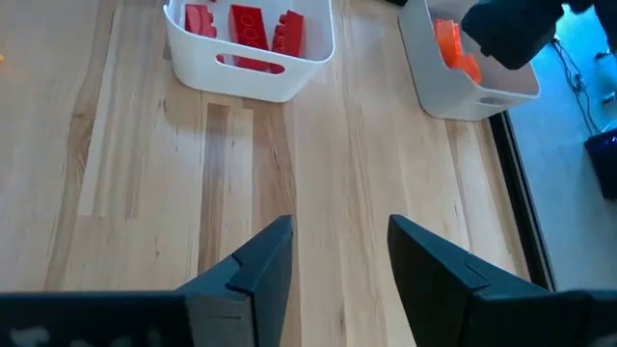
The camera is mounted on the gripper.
(1) From the camera's viewpoint, is the spot at (x=170, y=230) closer in than the spot at (x=405, y=85)?
Solution: yes
(2) i need the depth for the spot at (x=474, y=29)
Report lengths in cm. Use a full sentence.
Solution: Along the camera's viewing axis, the spot at (x=474, y=29) is 25.2 cm out.
(3) Looking at this photo, what's the depth of the spot at (x=296, y=76) in cm? Use a full sentence.
Solution: The spot at (x=296, y=76) is at a depth of 28.8 cm.
(4) Quick check: how far is the spot at (x=380, y=332) from the spot at (x=170, y=230) in cm? Use a full sentence.
Solution: The distance from the spot at (x=380, y=332) to the spot at (x=170, y=230) is 21.6 cm.
(5) Tell which is farther away: the spot at (x=380, y=332) or the spot at (x=377, y=104). Use a full sentence.
Solution: Between the spot at (x=380, y=332) and the spot at (x=377, y=104), the one lying at greater depth is the spot at (x=377, y=104).
